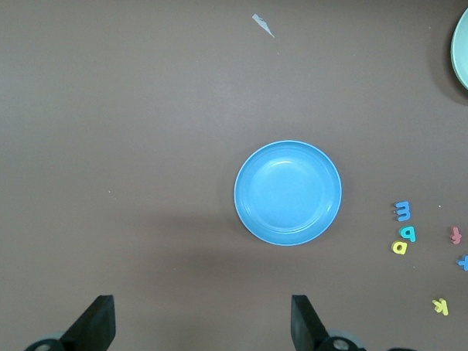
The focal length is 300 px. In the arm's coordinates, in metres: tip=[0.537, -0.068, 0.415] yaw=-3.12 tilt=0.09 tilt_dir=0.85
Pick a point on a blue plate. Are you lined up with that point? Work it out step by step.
Blue plate: at (287, 192)
Going straight down, the gripper lands at: (231, 187)
Gap right in the image ≈ 0.107 m
Gap up in the image ≈ -0.011 m
Image right, in the arm's axes = (cos(yaw), sin(yaw)) = (cos(-3.12), sin(-3.12)) = (-1.000, -0.022)
Image up, in the arm's axes = (-sin(yaw), cos(yaw)) = (0.022, -1.000)
Move = gap right × image right + gap up × image up = 0.107 × (-1.000, -0.022) + (-0.011) × (0.022, -1.000) = (-0.107, 0.009) m
Goal = tip + move = (0.537, -0.068) + (-0.107, 0.009) = (0.430, -0.059) m
Length of the move = √((-0.107)² + 0.009²) = 0.107 m
Lined up (within 0.02 m)? 0.107 ≥ 0.02, so no
